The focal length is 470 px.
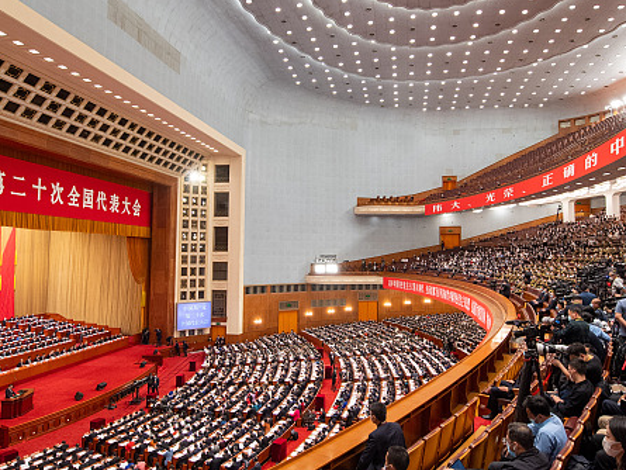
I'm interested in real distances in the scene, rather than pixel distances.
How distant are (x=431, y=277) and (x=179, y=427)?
40.9 feet

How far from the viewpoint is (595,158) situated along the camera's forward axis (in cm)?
1227

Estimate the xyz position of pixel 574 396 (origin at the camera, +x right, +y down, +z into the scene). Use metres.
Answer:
(2.14, 1.31, 3.77)

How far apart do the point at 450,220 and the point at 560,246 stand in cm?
980

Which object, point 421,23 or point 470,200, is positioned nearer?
point 421,23

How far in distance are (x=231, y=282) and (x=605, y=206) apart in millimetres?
22043

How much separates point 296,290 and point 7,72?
1637 cm

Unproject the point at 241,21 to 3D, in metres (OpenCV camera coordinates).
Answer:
(-2.54, -7.67, 16.62)

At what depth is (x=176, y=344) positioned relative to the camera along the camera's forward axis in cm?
1832

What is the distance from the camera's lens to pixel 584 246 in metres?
17.1

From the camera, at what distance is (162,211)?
61.3 ft

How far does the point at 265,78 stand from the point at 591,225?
16940mm

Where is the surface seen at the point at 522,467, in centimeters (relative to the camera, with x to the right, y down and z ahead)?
(120, 132, 266)

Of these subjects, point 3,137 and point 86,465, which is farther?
point 3,137

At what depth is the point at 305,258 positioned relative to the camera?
24961mm

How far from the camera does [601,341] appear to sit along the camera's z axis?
16.1 ft

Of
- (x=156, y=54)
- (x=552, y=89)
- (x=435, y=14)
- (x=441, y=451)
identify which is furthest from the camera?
(x=552, y=89)

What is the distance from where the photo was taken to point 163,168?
58.8ft

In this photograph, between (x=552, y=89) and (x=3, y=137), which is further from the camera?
(x=552, y=89)

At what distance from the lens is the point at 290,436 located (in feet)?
30.9

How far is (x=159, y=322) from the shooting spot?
18555 millimetres

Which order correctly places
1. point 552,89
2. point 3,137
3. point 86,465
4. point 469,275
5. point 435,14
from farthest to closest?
point 552,89
point 469,275
point 435,14
point 3,137
point 86,465

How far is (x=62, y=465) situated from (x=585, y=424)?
30.0ft
